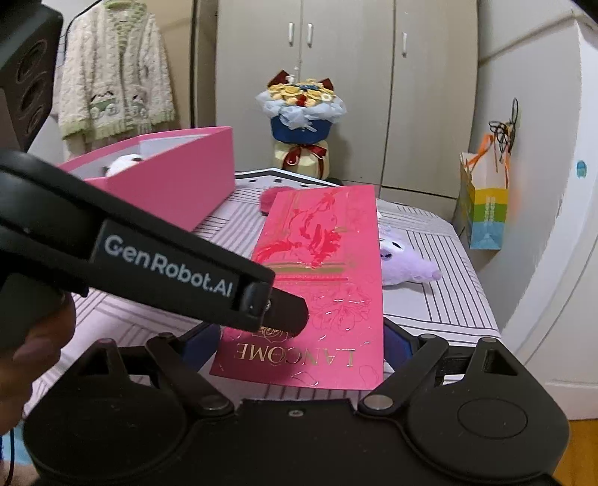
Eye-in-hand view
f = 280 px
Depth ordering question: the purple plush toy at x=403, y=261 in front of the point at x=219, y=70 relative to the camera? (yes/no)
Yes
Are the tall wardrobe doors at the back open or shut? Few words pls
shut
the depth at the open pink box at x=179, y=180? Roughly is fine. Reply in plain English.
The open pink box at x=179, y=180 sits 280 millimeters from the camera.
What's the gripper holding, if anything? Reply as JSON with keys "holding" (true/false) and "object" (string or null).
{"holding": true, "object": "pinkish-red Lancome packet"}
Compare the depth of the point at x=276, y=128 and the point at x=150, y=159. Which is farther? Reply in plain English.
Of the point at x=276, y=128 and the point at x=150, y=159, the one with the larger depth is the point at x=276, y=128.
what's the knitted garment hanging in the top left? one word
cardigan
Depth check: is the bouquet at x=299, y=112 in front of the colourful paper bag at x=485, y=209 from the camera's point of view? (yes/no)
No
